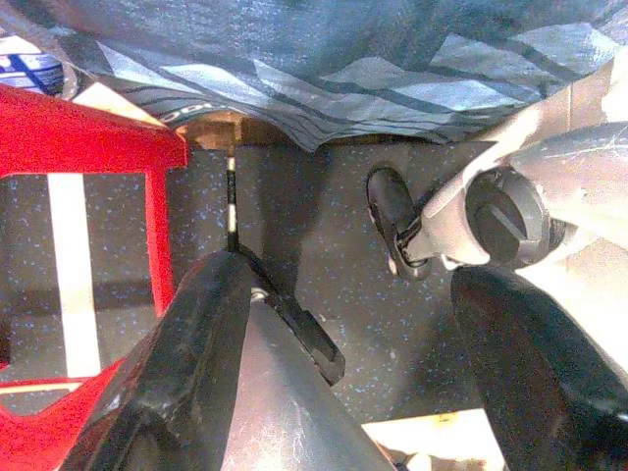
In this picture, how far from the camera is the red stool located at (88, 137)? [cm]

approximately 33.9 centimeters

Relative to the camera, is the surface at (180, 371) nearer than the surface at (410, 170)?

yes

How far do you reckon the surface at (497, 202) is from the red stool located at (88, 137)? [cm]

approximately 34.8 centimeters

What's the 3D distance the surface at (46, 69) to the surface at (227, 59)? [cm]

approximately 49.3 centimeters

Tell which is farther away: the surface at (233, 372) or the surface at (46, 69).

the surface at (46, 69)

Which is at less depth: the surface at (497, 202) or the surface at (153, 164)?

the surface at (497, 202)

Report the depth value at the surface at (227, 59). [cm]

approximately 28.5 centimeters

Compute the norm of the vector from the surface at (180, 371) to the surface at (233, 372). [cm]

approximately 2.1 centimeters

